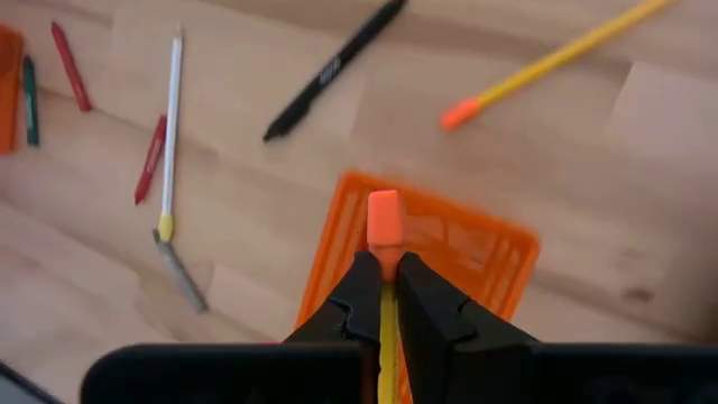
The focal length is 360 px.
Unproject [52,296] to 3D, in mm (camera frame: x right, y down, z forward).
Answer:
(-329, 100, 391)

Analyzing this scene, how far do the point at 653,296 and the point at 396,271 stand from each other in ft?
0.69

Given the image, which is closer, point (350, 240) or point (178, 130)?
point (350, 240)

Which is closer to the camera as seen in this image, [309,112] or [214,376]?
[214,376]

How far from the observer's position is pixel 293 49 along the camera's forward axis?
0.27 m

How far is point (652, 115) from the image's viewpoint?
0.675 feet

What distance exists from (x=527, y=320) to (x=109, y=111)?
0.39m

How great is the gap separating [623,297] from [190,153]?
33.5 cm

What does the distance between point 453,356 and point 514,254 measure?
172 mm

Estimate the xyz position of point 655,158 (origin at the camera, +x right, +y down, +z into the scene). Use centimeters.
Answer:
(17.4, -2.7, 20.8)

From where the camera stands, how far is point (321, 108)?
0.27 meters

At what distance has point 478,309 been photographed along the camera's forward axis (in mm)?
70

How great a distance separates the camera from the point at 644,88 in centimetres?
20.5

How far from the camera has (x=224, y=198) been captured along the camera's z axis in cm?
30.4

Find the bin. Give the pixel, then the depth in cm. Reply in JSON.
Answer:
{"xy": [450, 249], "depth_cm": 25.1}

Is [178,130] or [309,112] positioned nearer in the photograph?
[309,112]

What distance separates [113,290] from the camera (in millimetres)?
360

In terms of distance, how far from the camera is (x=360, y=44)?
0.25 m
